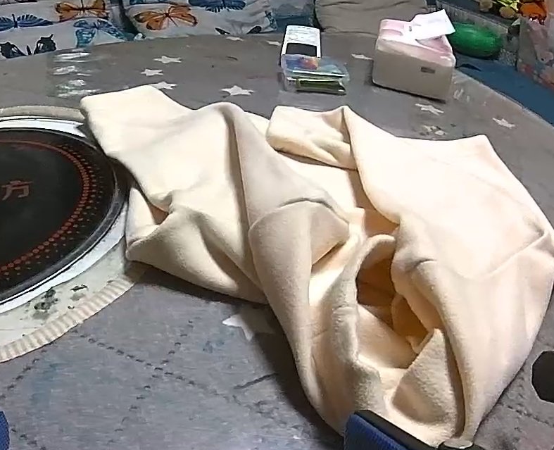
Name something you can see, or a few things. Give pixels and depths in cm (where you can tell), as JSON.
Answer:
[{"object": "star-printed table", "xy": [175, 390], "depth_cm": 20.2}, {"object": "crumpled cream garment", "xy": [351, 242]}]

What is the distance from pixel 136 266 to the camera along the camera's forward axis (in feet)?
0.865

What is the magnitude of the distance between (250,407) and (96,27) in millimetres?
1771

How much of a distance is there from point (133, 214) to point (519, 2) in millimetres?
2450

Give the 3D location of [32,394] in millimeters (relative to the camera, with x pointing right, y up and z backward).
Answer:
(-98, -68, -189)

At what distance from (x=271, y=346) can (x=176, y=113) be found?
0.811ft

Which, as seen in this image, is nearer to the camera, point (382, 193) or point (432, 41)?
point (382, 193)

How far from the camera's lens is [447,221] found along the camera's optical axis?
0.264 metres

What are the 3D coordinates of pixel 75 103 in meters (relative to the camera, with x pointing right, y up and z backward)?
(-0.179, 0.115, -0.445)

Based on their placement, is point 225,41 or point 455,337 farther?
point 225,41

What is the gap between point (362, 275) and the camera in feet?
0.733

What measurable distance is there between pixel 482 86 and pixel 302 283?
0.531m

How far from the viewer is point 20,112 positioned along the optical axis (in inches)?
16.95

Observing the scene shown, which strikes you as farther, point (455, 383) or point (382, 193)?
point (382, 193)

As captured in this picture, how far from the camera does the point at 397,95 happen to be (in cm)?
53.9

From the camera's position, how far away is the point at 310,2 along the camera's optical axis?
2.245 m

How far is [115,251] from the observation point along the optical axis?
277 mm

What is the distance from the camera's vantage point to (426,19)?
0.585 m
